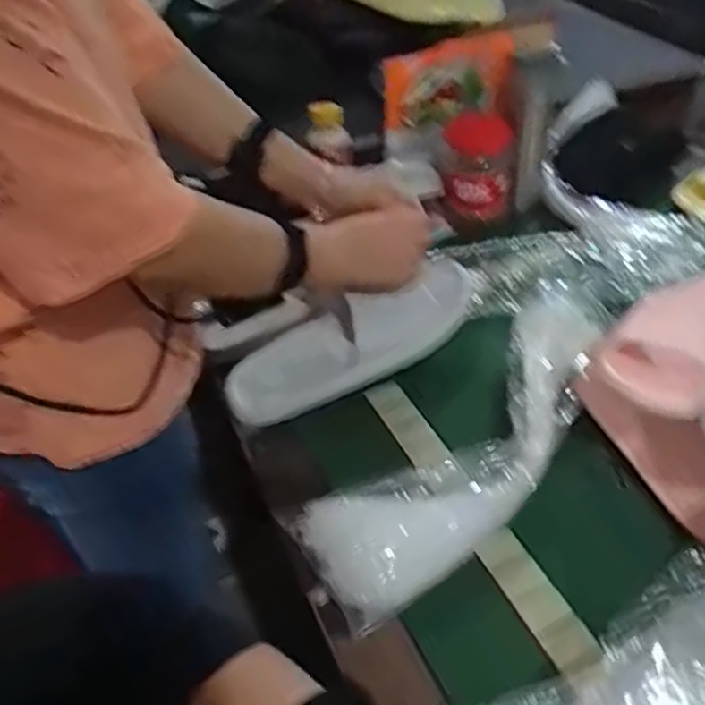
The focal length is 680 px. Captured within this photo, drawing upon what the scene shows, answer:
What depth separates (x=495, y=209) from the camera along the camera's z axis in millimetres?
959

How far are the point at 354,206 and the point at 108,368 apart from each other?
0.28m

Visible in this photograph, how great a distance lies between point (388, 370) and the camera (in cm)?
69.1

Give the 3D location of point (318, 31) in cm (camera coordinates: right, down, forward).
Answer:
(-5.2, -48.8, 105.6)

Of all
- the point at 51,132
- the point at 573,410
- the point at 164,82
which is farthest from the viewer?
the point at 164,82

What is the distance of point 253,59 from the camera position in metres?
1.06

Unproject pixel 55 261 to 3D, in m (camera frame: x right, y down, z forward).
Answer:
(-0.196, -0.060, 0.459)

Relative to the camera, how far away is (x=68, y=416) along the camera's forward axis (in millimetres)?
566

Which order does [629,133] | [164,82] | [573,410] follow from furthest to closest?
[629,133] → [164,82] → [573,410]

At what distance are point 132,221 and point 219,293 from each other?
10.2 centimetres

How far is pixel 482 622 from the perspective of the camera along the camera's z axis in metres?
0.51

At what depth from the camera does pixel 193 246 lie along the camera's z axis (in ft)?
1.55

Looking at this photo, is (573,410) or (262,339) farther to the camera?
(262,339)

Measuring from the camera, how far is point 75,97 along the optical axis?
409mm

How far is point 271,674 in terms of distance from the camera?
338 mm

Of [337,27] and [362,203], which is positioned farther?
[337,27]

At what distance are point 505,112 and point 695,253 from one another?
1.011 ft

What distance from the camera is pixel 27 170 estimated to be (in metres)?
0.42

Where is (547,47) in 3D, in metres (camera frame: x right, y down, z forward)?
(0.248, -0.386, 0.868)

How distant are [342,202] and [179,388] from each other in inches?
9.36

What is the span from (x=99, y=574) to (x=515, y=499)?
389 millimetres

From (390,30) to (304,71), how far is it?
6.01 inches

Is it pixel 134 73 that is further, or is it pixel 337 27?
pixel 337 27
